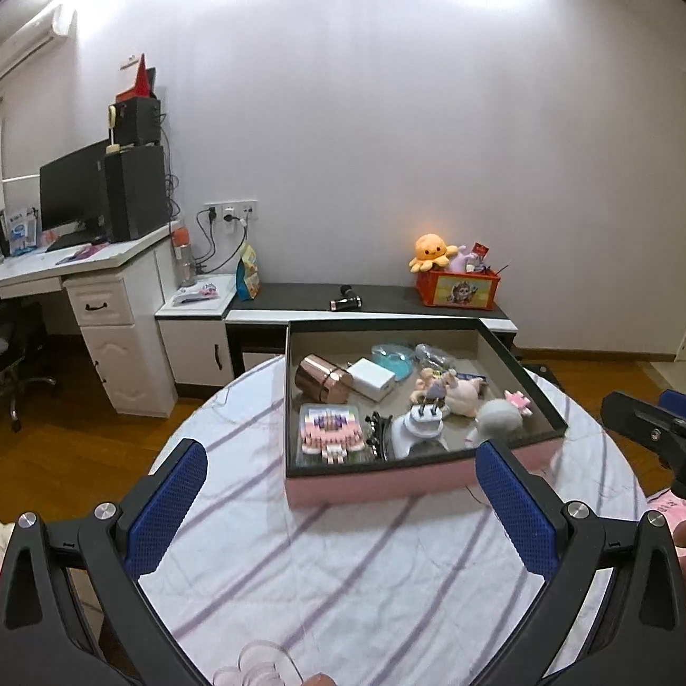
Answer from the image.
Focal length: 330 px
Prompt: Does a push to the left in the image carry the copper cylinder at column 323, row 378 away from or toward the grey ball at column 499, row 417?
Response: Away from

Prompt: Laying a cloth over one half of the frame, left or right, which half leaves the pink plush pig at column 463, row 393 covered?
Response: Right

